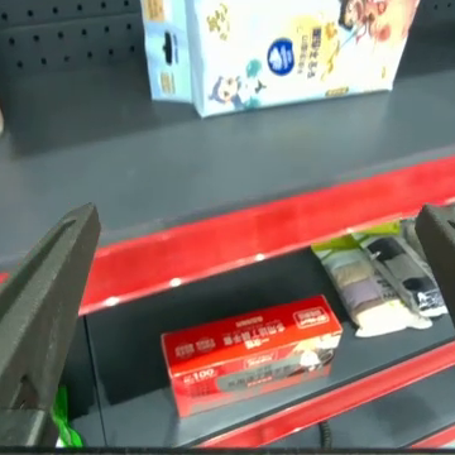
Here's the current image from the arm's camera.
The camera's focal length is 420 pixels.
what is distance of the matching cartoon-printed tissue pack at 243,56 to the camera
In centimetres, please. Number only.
35.5

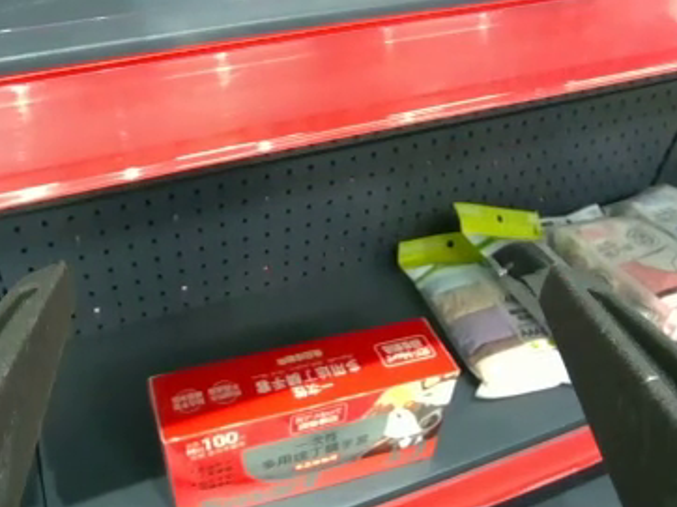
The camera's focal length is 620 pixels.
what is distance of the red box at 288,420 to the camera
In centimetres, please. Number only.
46.2

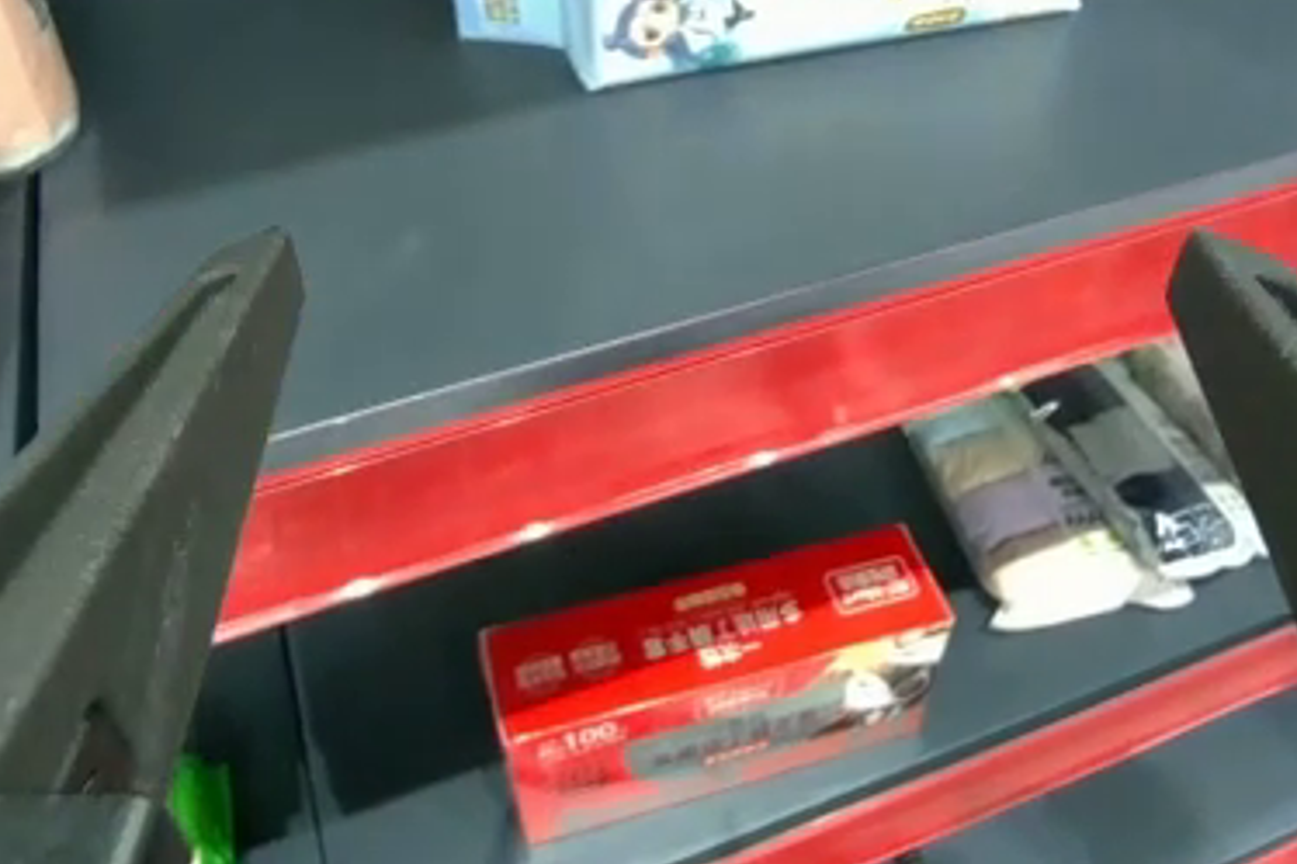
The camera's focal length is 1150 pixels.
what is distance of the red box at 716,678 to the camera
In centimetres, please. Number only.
56.7

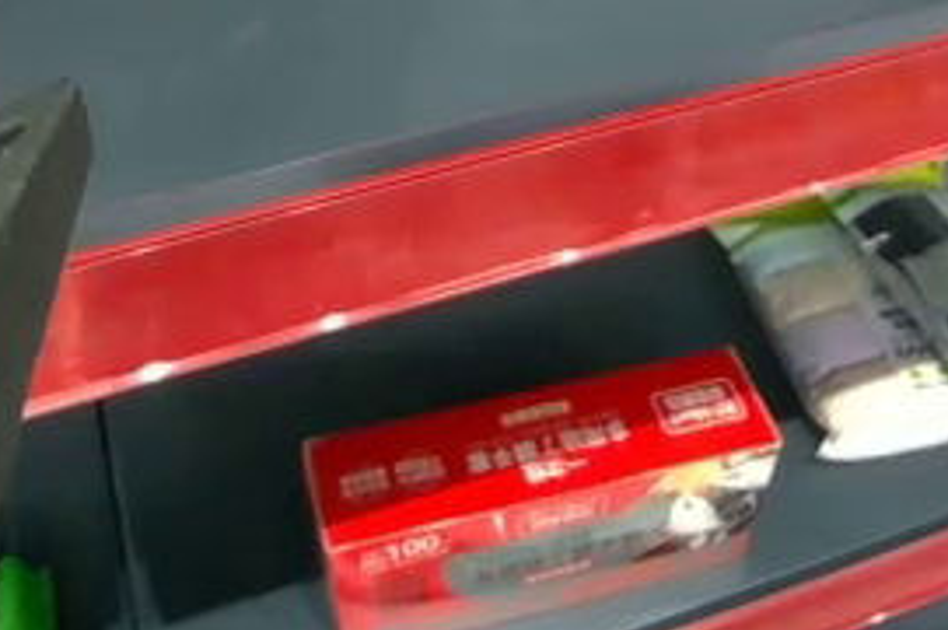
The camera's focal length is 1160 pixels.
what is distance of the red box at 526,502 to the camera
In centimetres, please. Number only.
56.5

